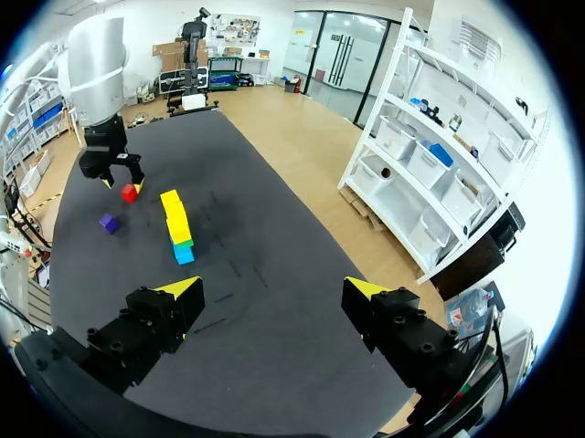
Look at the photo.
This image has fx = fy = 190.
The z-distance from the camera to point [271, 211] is 0.432m.
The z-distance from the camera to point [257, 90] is 3.120m.
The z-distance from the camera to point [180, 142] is 0.552m.
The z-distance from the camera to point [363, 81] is 2.375m.
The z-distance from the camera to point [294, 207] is 0.451m.
